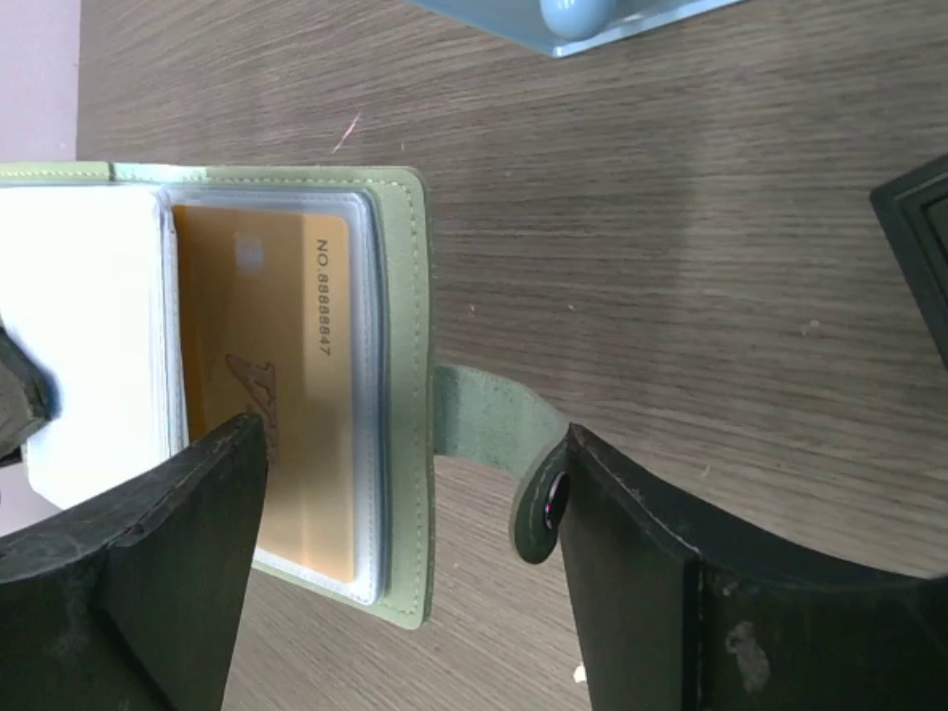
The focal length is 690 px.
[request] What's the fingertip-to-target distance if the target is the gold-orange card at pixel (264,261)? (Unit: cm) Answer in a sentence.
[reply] The separation between the fingertips and the gold-orange card measures 4.9 centimeters.
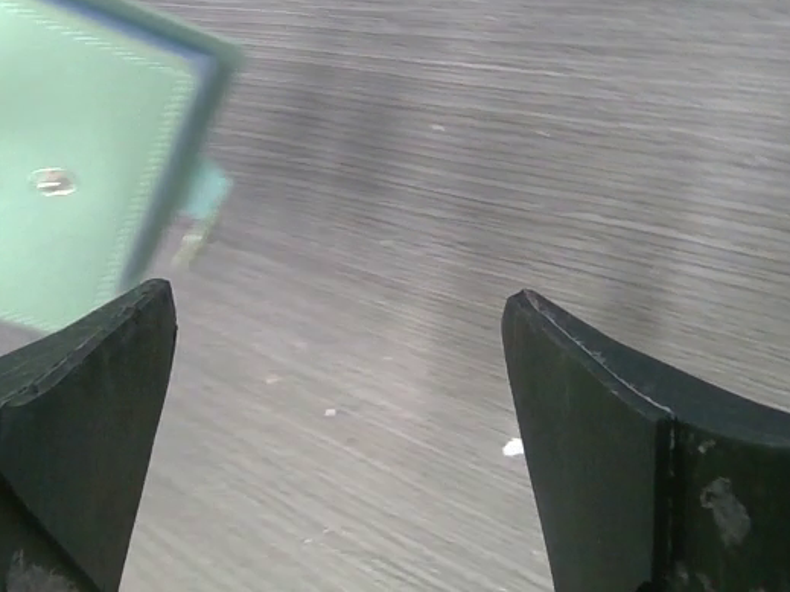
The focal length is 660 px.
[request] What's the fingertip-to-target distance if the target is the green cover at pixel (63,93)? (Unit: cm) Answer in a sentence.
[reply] The separation between the fingertips and the green cover measures 9.1 centimeters.
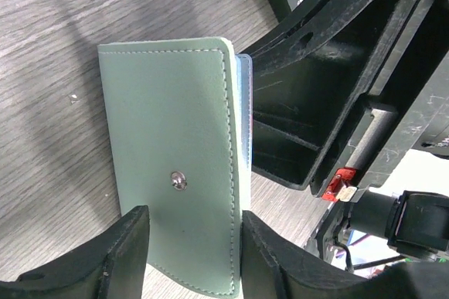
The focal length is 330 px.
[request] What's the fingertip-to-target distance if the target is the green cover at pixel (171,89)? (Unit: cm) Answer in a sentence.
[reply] The separation between the fingertips and the green cover measures 5.5 centimeters.
